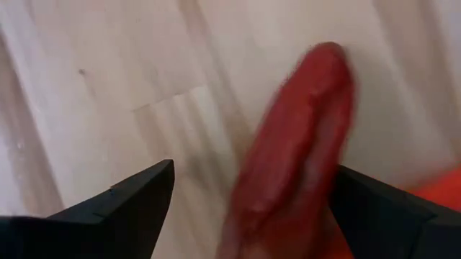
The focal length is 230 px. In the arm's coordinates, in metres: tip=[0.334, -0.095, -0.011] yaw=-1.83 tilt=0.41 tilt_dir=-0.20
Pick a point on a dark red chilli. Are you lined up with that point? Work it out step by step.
Dark red chilli: pixel (295, 158)
Going straight down, the gripper lands at: (253, 171)
Error right in the image ≈ 0.013 m
Error up in the image ≈ 0.008 m
Image right, in the arm's axes = (cos(yaw), sin(yaw)) = (cos(-1.83), sin(-1.83)) = (-0.256, -0.967)
Image up, in the arm's axes = (-sin(yaw), cos(yaw)) = (0.967, -0.256)
Move = error right × image right + error up × image up = 0.013 × (-0.256, -0.967) + 0.008 × (0.967, -0.256) = (0.004, -0.015) m
New position = tip + move = (0.334, -0.095) + (0.004, -0.015) = (0.338, -0.110) m
Distance to move = √(0.004² + (-0.015)²) = 0.016 m
Lined up (within 0.02 m)? 0.016 < 0.02, so yes
